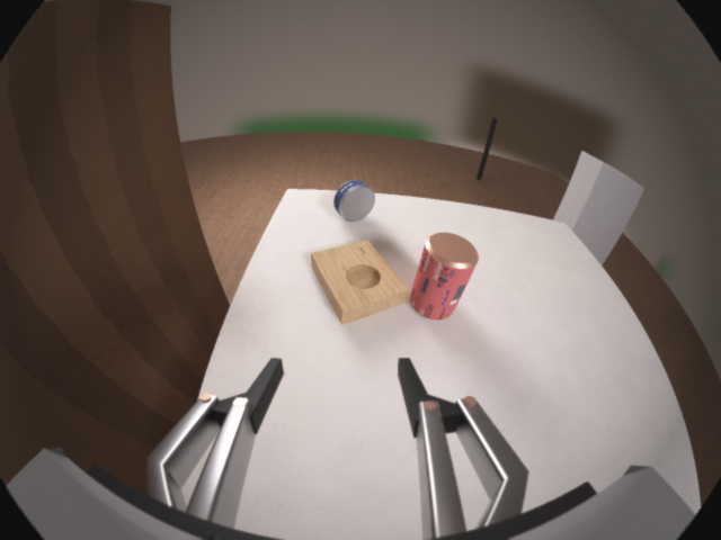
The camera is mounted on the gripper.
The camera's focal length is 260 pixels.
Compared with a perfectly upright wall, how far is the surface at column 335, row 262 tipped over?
90°.
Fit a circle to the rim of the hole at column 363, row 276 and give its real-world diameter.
5.2 cm.
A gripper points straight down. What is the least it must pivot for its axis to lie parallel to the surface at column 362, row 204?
0°.
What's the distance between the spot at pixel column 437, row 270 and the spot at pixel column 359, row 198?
26.6 cm.
